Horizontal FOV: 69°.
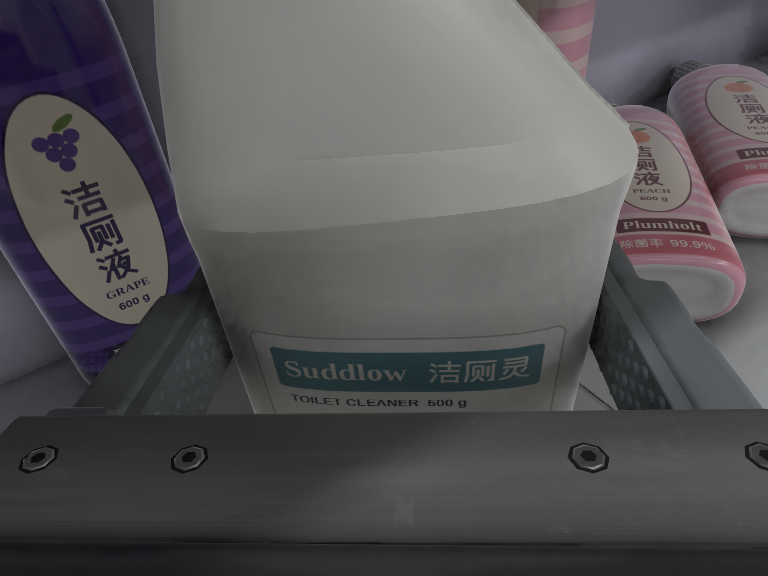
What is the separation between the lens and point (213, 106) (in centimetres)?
9.3

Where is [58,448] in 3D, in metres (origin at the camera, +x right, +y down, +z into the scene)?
(-0.044, 0.022, 0.076)

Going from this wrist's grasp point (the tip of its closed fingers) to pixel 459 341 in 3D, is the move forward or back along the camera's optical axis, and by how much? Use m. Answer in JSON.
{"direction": "back", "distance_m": 0.047}

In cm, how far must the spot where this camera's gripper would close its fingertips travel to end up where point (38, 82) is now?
16.8

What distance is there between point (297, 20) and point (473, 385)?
82 mm

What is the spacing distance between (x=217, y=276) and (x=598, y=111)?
0.080 m

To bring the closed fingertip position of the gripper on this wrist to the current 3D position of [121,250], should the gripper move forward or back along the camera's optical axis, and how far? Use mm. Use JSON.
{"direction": "forward", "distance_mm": 107}

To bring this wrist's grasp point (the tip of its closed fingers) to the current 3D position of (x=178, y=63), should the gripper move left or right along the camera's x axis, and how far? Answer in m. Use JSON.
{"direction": "left", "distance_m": 0.041}

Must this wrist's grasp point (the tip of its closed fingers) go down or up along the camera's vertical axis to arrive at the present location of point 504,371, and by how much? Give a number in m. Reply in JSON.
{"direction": "down", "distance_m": 0.024}

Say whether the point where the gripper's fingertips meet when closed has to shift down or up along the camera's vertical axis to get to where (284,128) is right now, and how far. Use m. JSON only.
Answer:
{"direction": "up", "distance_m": 0.021}

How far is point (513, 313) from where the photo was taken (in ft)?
0.368

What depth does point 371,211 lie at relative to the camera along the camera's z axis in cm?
9.8

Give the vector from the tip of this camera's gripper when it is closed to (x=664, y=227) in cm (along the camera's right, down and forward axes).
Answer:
(14.8, -2.7, 14.6)

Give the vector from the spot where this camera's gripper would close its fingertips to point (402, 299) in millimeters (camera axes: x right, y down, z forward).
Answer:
(-3, 8, -53)

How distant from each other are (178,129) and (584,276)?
0.081 m

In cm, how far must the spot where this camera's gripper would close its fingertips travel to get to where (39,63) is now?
16.9

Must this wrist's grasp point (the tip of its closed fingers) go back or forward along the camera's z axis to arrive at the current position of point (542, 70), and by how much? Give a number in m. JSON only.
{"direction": "back", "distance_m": 0.072}

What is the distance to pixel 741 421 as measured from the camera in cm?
7.2

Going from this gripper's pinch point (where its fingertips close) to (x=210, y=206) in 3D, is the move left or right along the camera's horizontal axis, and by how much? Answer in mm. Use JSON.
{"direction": "left", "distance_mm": 39}

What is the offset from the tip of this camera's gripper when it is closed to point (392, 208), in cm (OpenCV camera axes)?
(-0.6, -0.8, -6.7)
